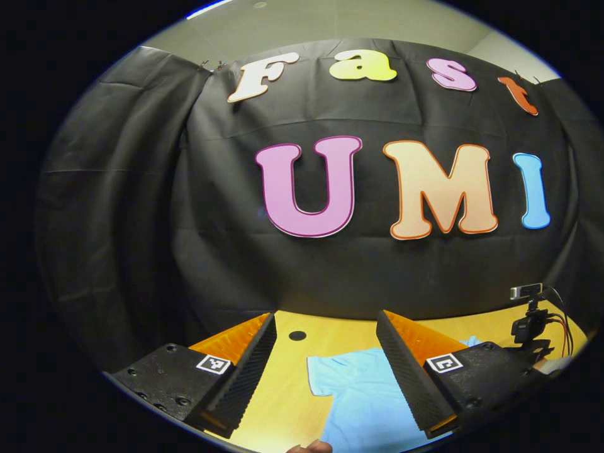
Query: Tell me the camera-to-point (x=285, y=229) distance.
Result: 22.1 in.
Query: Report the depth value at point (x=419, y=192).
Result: 17.0 in.
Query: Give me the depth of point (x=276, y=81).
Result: 22.0 in.
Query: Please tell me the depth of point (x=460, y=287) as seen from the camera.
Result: 16.5 in.
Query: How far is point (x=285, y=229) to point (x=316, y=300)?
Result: 10.5 in.
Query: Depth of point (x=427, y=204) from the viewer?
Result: 16.9 in.
